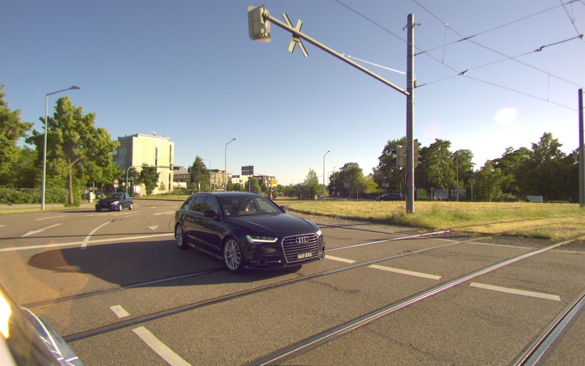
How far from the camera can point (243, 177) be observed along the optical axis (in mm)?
41058

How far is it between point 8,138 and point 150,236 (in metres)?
16.8

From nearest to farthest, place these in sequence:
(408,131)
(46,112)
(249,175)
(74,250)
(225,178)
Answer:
(74,250), (408,131), (46,112), (249,175), (225,178)

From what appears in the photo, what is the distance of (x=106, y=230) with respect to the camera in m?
13.7

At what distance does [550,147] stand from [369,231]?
63.3 meters

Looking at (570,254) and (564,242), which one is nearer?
(570,254)

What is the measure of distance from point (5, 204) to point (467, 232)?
45.6m

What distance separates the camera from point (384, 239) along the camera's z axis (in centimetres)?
998

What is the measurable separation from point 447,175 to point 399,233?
78.0 m

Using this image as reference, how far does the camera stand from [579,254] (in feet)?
23.5

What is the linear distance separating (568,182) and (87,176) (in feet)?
246

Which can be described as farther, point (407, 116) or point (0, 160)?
point (0, 160)

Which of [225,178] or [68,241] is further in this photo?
[225,178]

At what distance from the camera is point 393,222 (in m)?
12.6

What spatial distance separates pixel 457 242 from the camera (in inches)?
359

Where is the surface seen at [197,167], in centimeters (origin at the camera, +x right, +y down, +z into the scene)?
(-2368, -375, 7983)

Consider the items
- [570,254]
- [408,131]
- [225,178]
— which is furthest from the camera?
[225,178]

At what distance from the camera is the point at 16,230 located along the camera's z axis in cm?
1420

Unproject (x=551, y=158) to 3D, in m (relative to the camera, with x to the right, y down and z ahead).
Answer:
(49.27, -4.20, 56.88)

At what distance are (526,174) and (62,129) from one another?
72.0 metres

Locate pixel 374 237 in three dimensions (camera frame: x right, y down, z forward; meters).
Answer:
(2.99, 1.86, 10.56)

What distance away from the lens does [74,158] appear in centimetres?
2850

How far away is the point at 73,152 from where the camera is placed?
28.9 meters
